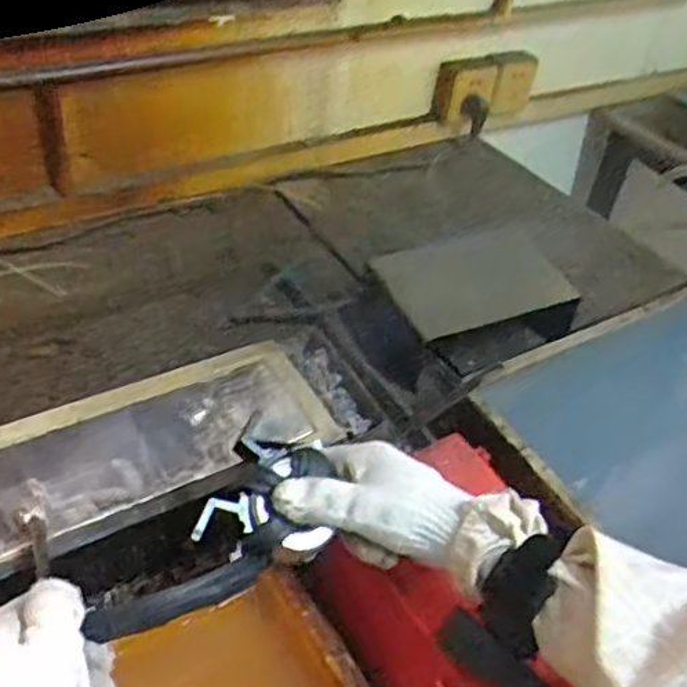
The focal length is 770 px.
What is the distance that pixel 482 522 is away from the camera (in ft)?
1.527

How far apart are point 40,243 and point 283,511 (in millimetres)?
682

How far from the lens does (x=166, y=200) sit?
1134 millimetres

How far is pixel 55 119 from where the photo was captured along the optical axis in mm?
973

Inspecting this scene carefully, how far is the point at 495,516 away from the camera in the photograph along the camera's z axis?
18.30 inches

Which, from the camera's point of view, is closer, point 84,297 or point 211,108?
point 84,297

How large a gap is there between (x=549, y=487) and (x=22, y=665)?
19.03 inches

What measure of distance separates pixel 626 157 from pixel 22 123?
1.161 m

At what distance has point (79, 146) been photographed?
3.389 feet

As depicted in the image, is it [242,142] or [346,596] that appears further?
[242,142]

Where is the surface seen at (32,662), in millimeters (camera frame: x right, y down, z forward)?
(-146, 150, 361)

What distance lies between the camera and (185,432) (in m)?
0.657

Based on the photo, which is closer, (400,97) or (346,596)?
(346,596)

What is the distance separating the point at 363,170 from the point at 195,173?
0.945 feet

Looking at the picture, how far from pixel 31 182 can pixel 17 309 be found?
19.1cm

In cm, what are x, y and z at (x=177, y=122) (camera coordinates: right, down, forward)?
(-23.7, -31.6, 109.5)

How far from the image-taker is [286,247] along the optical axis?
102.7cm

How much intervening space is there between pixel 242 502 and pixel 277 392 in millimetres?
213

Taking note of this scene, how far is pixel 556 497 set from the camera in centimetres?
69.2

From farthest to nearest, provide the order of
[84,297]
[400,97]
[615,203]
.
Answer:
[615,203] > [400,97] > [84,297]

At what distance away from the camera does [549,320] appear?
3.139ft

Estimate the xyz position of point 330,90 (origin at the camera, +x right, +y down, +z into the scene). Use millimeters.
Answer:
(-20, -387, 1172)

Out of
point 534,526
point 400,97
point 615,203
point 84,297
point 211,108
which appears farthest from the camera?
point 615,203
